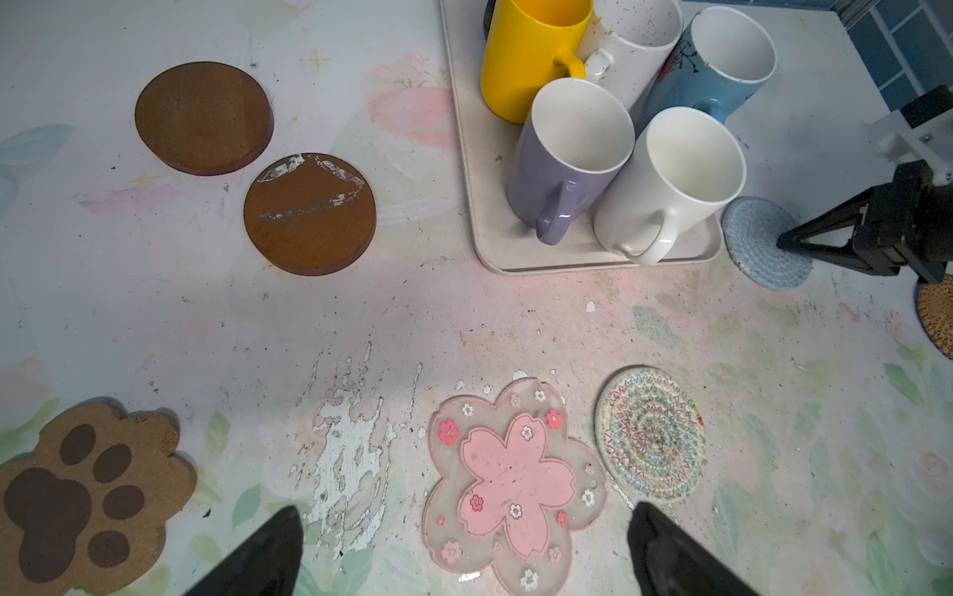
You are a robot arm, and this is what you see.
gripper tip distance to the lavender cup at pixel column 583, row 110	31.4 cm
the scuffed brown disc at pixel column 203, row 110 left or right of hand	left
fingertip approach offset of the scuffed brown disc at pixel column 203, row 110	29.7 cm
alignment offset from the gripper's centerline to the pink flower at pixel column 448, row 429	left by 1.0 cm; down by 10.5 cm
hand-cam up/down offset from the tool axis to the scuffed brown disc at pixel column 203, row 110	up by 11.4 cm
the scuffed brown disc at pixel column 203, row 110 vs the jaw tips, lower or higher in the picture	higher
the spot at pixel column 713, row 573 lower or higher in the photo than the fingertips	lower
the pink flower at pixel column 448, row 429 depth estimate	27.1 cm
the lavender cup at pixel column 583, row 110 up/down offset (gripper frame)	up by 11.2 cm
